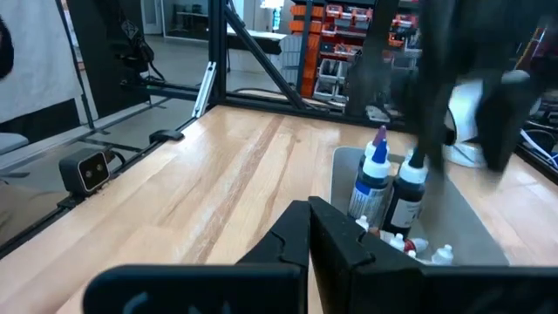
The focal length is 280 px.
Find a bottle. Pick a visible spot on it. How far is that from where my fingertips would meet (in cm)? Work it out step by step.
Where the fingertips would meet: pixel (308, 206), depth ~ 10.9 cm
Bottle: pixel (407, 190), depth ~ 30.8 cm
Ahead = object depth - fingertip depth = 30.8 - 10.9 = 19.9 cm
Right of the fingertips ~ 12.8 cm
Down from the fingertips ~ 1.7 cm
Distance = sqrt(ahead**2 + right**2 + down**2) = sqrt(19.9**2 + 12.8**2 + 1.7**2) = 23.7 cm
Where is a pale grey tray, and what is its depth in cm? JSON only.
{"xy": [448, 225], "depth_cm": 31.3}
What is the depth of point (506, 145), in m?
0.219
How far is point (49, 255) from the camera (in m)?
0.278
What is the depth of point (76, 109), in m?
2.308
